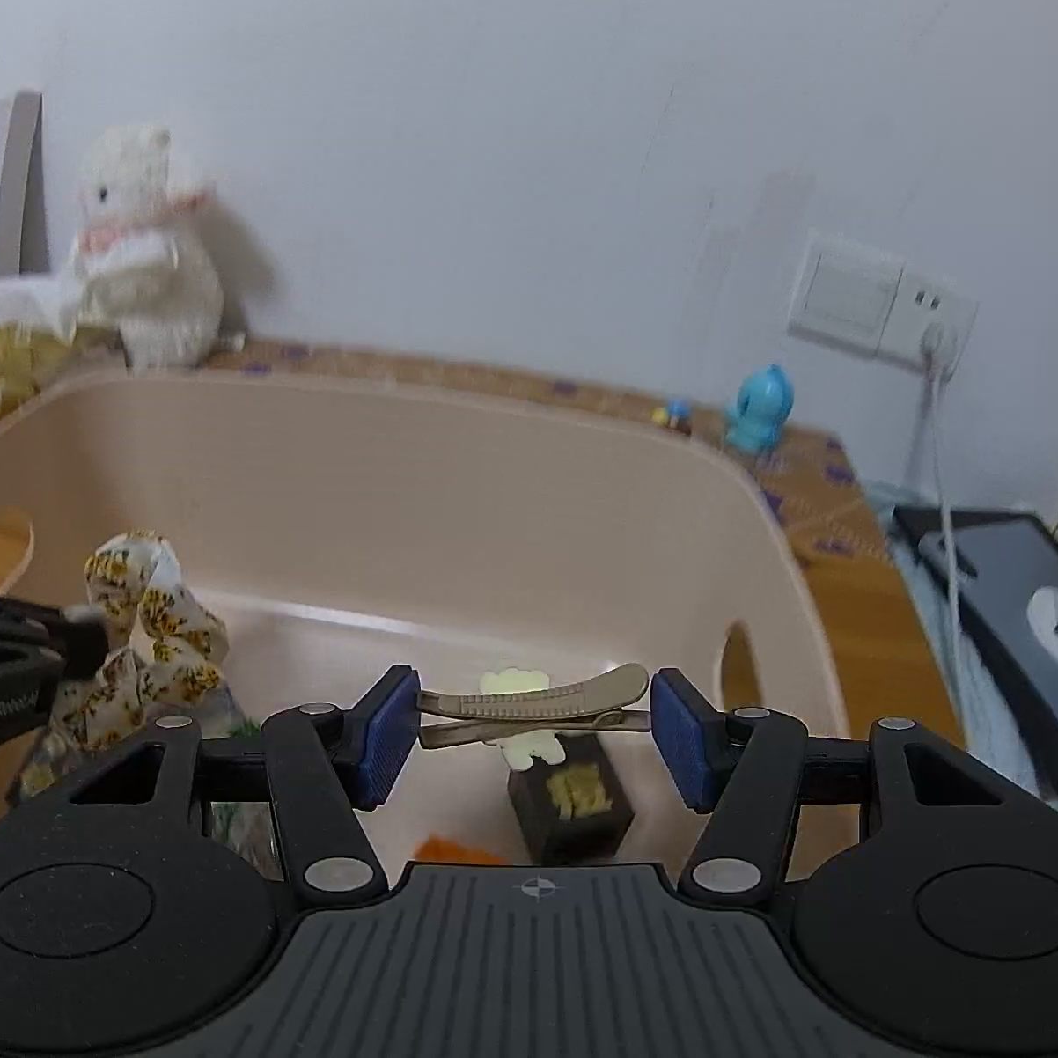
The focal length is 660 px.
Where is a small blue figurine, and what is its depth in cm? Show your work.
Location: (763, 400)
Endpoints: (735, 398), (786, 419)
Size in pixels = sqrt((786 - 735)^2 + (419 - 398)^2) = 55 px
True size ≈ 4.3 cm
Depth = focal length * true size / size in pixels = 660 * 4.3 / 55 = 51.6 cm
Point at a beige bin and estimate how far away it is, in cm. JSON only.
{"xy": [357, 527], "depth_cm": 27.7}
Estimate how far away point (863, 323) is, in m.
0.501
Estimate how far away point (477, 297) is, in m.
0.545
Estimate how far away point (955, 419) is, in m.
0.539
